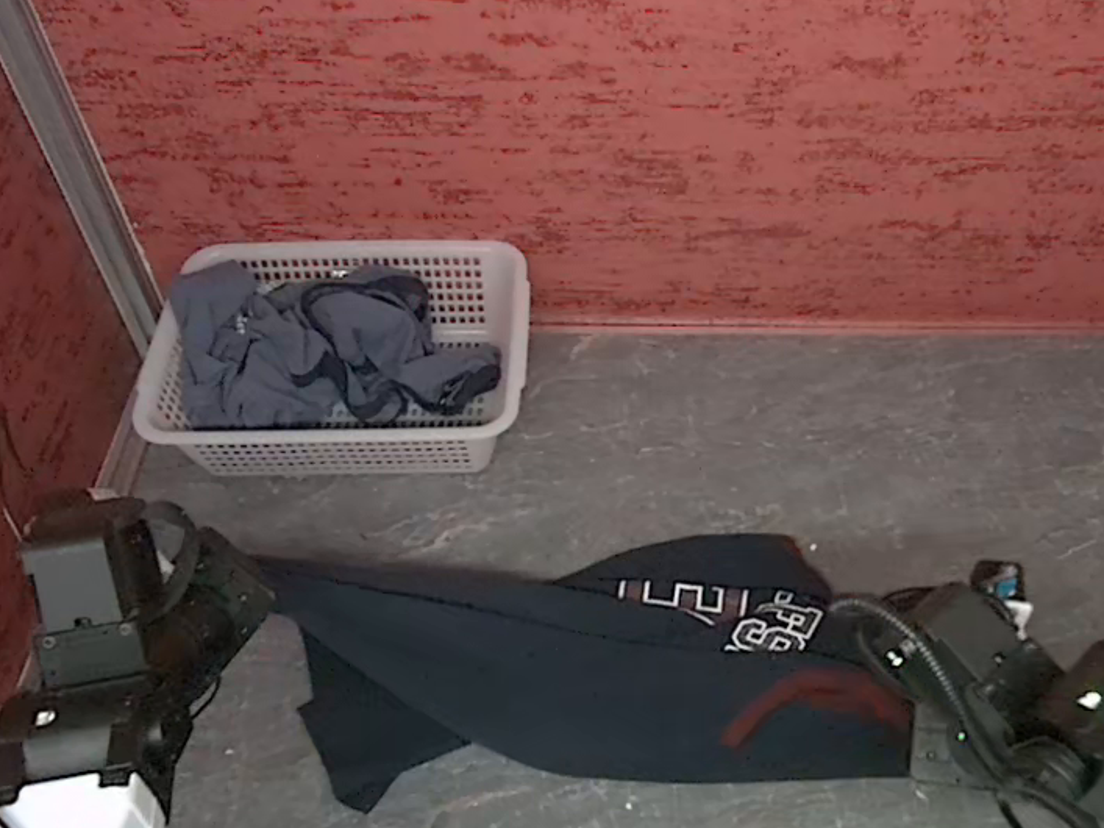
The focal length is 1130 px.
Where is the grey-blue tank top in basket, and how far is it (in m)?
(250, 346), 1.108 m
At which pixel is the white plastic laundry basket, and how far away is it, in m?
(478, 292), 1.204 m
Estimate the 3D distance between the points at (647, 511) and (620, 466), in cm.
6.3
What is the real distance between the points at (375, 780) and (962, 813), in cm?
46.8
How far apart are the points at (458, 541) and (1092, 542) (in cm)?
60.0
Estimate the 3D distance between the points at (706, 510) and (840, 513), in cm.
13.0
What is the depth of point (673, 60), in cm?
100.9
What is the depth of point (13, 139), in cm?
101.2
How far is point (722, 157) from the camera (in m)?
1.098
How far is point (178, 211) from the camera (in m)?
1.153
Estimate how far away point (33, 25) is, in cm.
98.5
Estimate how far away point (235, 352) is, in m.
1.103
